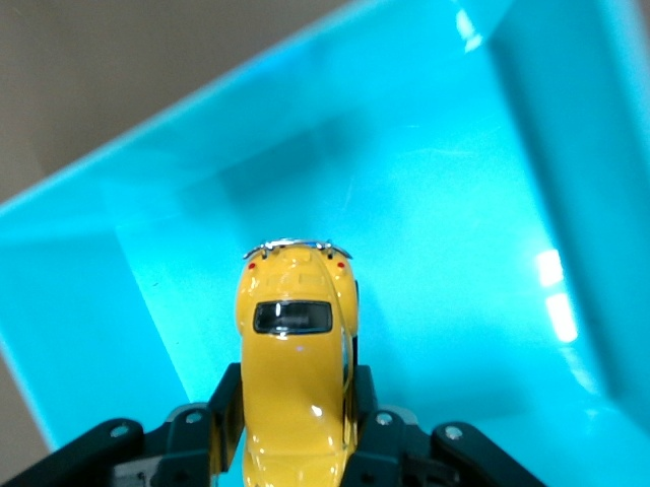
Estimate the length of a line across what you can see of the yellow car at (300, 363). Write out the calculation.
Physical size ≈ 3.9 cm
Opposite edges: (242, 363), (354, 363)
Size in the image = 354 − 242 = 112 px
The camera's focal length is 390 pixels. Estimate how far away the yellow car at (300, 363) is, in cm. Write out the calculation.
Depth = focal length × physical size / size in the image = 390 × 3.9 / 112 = 13.6 cm
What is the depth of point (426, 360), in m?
0.259
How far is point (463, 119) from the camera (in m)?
0.225
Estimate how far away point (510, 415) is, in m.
0.246
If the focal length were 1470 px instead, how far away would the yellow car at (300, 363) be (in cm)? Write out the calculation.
Depth = focal length × physical size / size in the image = 1470 × 3.9 / 112 = 51.2 cm
